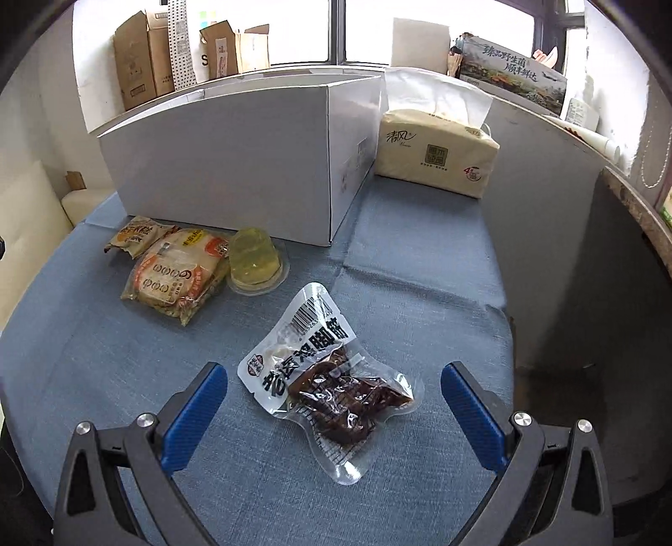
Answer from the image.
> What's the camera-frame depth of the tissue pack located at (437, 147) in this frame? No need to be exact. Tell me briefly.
The tissue pack located at (437, 147) sits about 23 cm away.
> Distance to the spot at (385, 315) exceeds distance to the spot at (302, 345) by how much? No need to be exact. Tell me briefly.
Close to 3 cm.
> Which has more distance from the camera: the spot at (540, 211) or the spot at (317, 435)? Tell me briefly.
I think the spot at (540, 211).
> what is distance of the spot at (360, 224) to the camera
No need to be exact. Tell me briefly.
Depth: 22 cm.
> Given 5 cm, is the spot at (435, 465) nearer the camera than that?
no
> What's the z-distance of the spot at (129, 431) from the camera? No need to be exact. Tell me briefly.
Roughly 5 cm.
